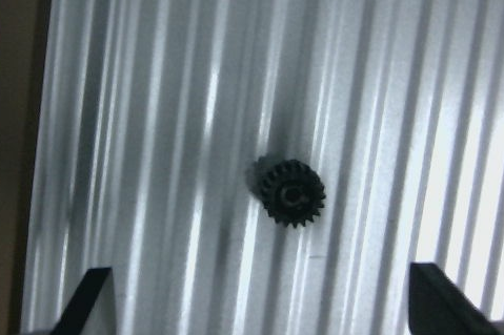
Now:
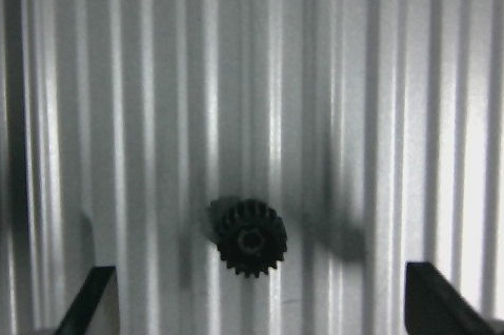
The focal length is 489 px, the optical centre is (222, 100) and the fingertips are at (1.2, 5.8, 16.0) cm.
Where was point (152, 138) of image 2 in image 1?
[214, 93]
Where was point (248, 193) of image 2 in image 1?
[292, 154]
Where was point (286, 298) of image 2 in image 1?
[313, 254]
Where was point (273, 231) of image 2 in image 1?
[313, 189]
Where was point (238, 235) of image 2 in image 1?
[281, 189]
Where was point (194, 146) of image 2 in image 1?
[251, 106]
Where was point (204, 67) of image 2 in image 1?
[270, 36]
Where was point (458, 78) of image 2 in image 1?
[492, 75]
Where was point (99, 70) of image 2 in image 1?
[176, 27]
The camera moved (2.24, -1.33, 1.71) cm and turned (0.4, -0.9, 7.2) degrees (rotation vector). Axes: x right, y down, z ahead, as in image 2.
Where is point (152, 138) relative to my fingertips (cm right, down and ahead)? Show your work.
Same point in image 1: (214, 93)
Lens distortion: small
Without the rotation = (214, 93) rotated by (-0.4, 0.9, -7.2) degrees = (221, 97)
Parallax in x = 221 − 152 = 69 px
Pixels from centre = 221 − 222 = -1 px
Depth = (focal length × move right − pixels from centre × move ahead) / parallax = (489 × 2.24 − (-1) × 1.71) / 69 = (1095.36 − (-1.71)) / 69 = 1097.07 / 69 = 15.9 cm
Right of the camera = (x − centre x) × depth / focal length = (152 − 222) × 15.9 / 489 = -2.3 cm
Down from the camera = (y − centre y) × depth / focal length = (138 − 100) × 15.9 / 489 = 1.2 cm
From the fingertips = (right, down, depth) − fingertips = (-2.3, 1.2, 15.9) − (1.2, 5.8, 16.0) = (-3.5, -4.6, -0.1) cm
Would the fingertips close on that exact spot? no
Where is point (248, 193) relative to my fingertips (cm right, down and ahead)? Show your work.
Same point in image 1: (292, 154)
Lens distortion: small
Without the rotation = (292, 154) rotated by (-0.4, 0.9, -7.2) degrees = (306, 148)
Parallax in x = 306 − 248 = 58 px
Pixels from centre = 306 − 222 = 84 px
Depth = (focal length × move right − pixels from centre × move ahead) / parallax = (489 × 2.24 − 84 × 1.71) / 58 = (1095.36 − 143.64) / 58 = 951.72 / 58 = 16.4 cm
Right of the camera = (x − centre x) × depth / focal length = (248 − 222) × 16.4 / 489 = 0.9 cm
Down from the camera = (y − centre y) × depth / focal length = (193 − 100) × 16.4 / 489 = 3.1 cm
From the fingertips = (right, down, depth) − fingertips = (0.9, 3.1, 16.4) − (1.2, 5.8, 16.0) = (-0.3, -2.7, 0.4) cm
Would the fingertips close on that exact spot? no
